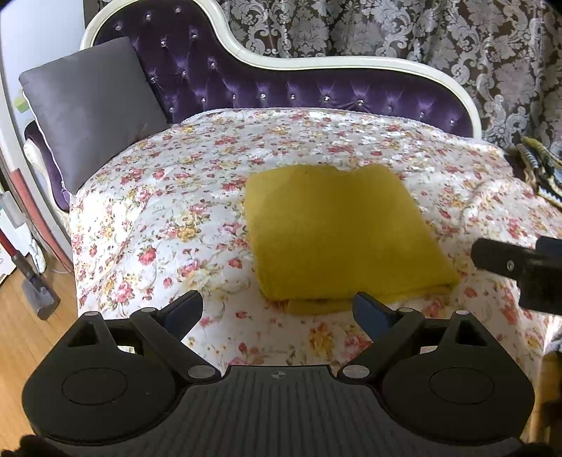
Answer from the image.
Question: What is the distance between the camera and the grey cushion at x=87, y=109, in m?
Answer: 0.429 meters.

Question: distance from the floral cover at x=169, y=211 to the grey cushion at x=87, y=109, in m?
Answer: 0.396 meters.

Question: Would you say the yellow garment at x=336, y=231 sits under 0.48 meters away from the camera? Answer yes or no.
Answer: Yes.

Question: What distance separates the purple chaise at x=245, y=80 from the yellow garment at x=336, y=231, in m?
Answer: 0.634 meters.

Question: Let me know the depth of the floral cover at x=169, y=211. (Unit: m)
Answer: 0.332 meters.

